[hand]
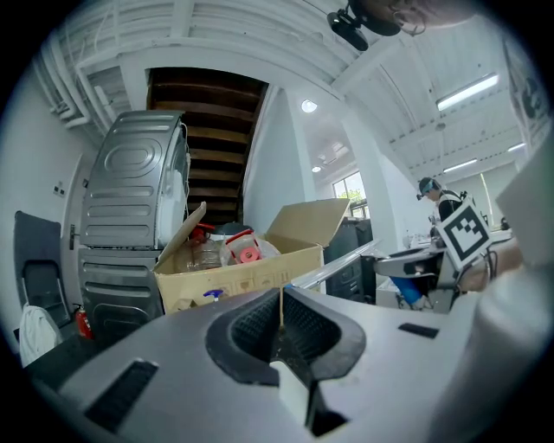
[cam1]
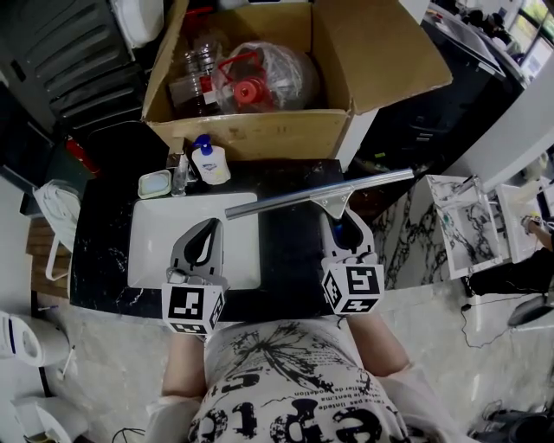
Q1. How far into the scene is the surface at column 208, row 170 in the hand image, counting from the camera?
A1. 167.5 centimetres

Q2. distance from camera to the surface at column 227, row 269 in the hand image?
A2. 32.0 centimetres

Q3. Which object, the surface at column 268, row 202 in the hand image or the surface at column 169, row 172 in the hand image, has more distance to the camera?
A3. the surface at column 268, row 202 in the hand image

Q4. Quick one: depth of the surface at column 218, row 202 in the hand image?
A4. 213.0 centimetres

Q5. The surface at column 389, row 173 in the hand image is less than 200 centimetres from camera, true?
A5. yep

